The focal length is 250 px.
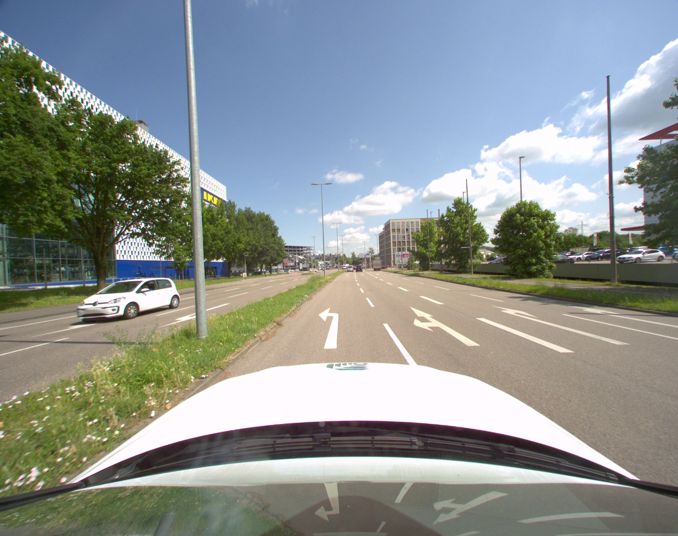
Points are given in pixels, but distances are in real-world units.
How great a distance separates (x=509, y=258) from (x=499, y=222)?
10.7 ft

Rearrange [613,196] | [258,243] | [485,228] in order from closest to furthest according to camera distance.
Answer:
[613,196] < [485,228] < [258,243]

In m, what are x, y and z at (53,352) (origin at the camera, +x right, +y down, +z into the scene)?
(-6.03, 1.77, 5.27)

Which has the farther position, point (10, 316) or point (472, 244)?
point (472, 244)

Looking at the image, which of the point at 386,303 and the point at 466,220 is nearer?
the point at 386,303

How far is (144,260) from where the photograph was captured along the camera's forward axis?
46.8 meters

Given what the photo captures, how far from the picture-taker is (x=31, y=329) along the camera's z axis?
8.66 m

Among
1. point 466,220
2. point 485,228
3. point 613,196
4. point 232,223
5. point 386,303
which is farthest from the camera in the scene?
point 232,223

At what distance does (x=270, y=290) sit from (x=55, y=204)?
1287cm

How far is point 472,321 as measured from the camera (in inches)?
277

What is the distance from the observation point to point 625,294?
9.78 meters

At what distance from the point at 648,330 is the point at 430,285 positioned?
599 inches

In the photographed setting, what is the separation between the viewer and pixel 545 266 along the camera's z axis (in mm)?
21378

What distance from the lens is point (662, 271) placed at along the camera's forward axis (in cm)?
1717

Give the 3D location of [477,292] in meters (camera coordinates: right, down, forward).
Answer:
(8.03, 1.53, 15.21)

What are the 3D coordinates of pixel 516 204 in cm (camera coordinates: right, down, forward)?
(1541, -547, 2259)

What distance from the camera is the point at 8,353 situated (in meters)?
5.43

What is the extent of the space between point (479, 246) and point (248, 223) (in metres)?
46.0

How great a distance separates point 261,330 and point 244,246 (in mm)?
51014

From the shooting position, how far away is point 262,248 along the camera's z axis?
213 feet

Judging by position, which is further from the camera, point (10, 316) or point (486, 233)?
point (486, 233)

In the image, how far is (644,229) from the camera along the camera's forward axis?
11610 millimetres

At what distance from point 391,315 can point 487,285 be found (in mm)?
12629
